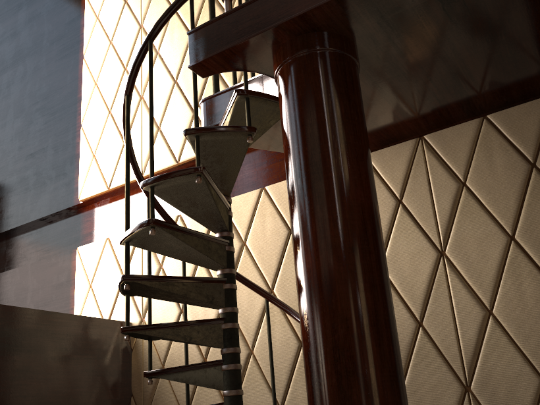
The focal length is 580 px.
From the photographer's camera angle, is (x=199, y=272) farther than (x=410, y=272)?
Yes

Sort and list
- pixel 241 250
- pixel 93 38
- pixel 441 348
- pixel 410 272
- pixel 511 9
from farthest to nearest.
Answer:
pixel 93 38 → pixel 241 250 → pixel 410 272 → pixel 441 348 → pixel 511 9

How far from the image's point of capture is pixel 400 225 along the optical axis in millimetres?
2737

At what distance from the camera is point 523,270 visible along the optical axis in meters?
2.39

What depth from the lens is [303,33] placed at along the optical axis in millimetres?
2119

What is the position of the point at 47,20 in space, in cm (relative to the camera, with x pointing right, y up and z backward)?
(-187, 153, -499)

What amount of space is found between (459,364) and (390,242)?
63cm

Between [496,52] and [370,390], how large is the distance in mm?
1441

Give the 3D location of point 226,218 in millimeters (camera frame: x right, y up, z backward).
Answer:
(-188, -72, -2547)

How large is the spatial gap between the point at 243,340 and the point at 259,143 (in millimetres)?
1022

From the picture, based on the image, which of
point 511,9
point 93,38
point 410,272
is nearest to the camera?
point 511,9

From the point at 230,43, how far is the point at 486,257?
1387 mm

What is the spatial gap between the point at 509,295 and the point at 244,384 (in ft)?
4.49

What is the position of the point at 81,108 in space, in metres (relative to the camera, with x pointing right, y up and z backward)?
(-1.38, 0.68, -4.33)

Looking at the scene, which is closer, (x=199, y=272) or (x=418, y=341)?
(x=418, y=341)

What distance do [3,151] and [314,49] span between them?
11.7 ft

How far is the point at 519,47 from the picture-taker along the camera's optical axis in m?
2.29

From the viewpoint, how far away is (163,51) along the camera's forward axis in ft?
13.2

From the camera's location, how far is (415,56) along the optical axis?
2298mm

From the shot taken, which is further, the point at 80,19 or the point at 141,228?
the point at 80,19

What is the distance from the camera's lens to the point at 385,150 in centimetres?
289

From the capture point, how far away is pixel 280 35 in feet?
6.94

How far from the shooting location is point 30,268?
4206 millimetres
